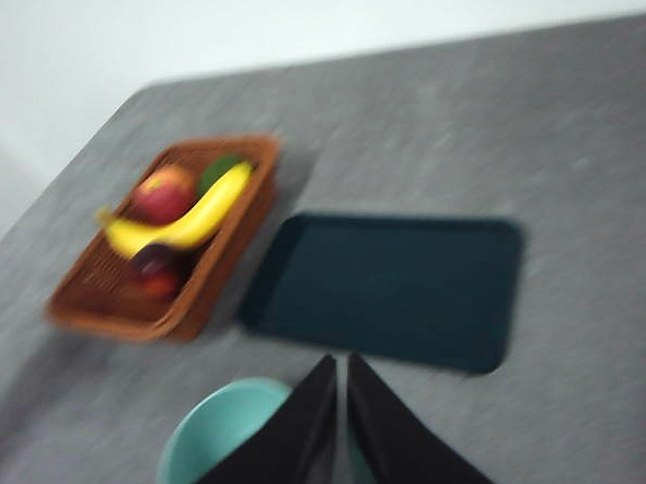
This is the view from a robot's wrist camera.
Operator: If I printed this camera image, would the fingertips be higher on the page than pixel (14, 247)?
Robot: no
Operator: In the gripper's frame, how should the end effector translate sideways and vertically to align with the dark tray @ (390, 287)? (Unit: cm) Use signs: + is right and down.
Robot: [5, 13]
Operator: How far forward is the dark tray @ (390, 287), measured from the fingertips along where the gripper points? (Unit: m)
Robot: 0.32
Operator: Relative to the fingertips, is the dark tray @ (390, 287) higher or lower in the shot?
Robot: higher
